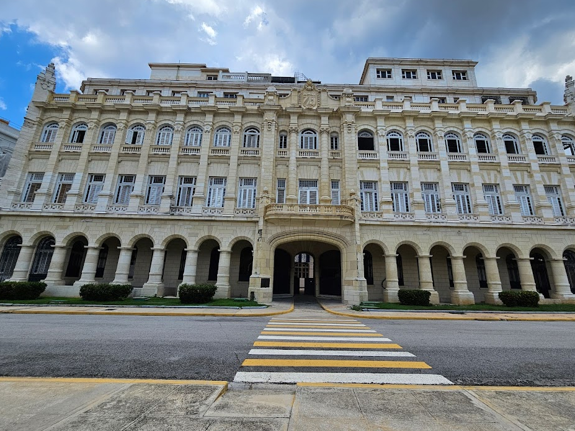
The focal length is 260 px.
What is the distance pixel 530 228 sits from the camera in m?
20.2

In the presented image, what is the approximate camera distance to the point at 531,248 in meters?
20.2

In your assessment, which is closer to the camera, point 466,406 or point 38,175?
point 466,406

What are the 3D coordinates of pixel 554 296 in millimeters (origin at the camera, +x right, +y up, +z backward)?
(20425, -6176, -19597)

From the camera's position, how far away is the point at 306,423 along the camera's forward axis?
3.25 m

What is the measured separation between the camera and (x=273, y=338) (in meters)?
8.29

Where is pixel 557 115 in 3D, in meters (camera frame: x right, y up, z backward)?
(24.39, 9.08, -22.78)

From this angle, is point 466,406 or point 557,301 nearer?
point 466,406

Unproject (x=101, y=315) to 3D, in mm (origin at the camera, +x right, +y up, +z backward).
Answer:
(-9112, -4909, -13363)

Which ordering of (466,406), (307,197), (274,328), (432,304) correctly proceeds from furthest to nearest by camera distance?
(307,197)
(432,304)
(274,328)
(466,406)

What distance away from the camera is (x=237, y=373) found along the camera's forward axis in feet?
17.4

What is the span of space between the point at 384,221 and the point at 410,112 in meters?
10.8

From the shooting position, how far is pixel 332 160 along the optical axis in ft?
75.4

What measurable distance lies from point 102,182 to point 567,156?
4075cm

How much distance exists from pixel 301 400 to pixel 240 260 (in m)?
19.2

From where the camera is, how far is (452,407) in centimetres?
377

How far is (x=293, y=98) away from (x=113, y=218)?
18.6 meters

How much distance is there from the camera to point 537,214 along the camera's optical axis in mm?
20989

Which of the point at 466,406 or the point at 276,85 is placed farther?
the point at 276,85

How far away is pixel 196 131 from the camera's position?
24.5 m

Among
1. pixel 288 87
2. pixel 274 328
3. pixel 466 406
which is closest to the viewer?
pixel 466 406

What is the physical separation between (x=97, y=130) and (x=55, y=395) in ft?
87.0

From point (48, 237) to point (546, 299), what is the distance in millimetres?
39992
